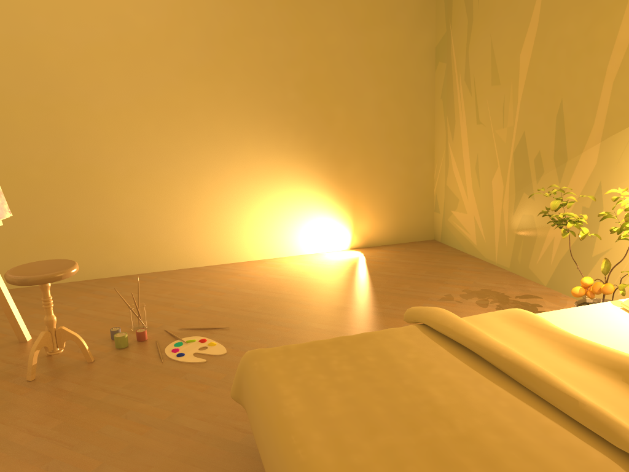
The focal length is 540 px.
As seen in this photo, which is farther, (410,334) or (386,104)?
(386,104)

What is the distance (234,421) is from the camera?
2.33 m

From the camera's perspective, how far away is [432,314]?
2.15 metres

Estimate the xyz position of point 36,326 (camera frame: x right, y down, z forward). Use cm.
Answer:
(-180, 59, 352)

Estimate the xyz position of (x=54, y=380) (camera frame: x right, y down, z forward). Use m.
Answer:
(-1.33, 0.74, 2.78)

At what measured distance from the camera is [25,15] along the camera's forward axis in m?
4.01

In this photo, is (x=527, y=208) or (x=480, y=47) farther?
(x=480, y=47)

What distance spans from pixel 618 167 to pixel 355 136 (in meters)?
2.31

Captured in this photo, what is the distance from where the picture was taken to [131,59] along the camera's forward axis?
14.0 feet

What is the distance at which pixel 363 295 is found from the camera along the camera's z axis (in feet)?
12.6

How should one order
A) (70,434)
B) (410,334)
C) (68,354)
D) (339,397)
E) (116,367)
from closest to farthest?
(339,397) < (410,334) < (70,434) < (116,367) < (68,354)

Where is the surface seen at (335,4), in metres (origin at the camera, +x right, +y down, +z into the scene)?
(0.18, -1.97, 4.64)

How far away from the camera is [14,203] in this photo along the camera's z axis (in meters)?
4.24

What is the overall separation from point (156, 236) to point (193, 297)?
0.91 meters

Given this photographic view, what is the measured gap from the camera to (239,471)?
78.9 inches

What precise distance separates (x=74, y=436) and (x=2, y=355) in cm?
114

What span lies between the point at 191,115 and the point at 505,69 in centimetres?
248

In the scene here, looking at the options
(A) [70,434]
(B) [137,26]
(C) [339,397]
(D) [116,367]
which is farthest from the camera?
(B) [137,26]

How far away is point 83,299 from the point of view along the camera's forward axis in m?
4.02

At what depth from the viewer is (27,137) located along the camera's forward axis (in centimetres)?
417

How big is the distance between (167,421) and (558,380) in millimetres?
1597

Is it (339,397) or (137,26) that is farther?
(137,26)

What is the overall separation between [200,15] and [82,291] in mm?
2363
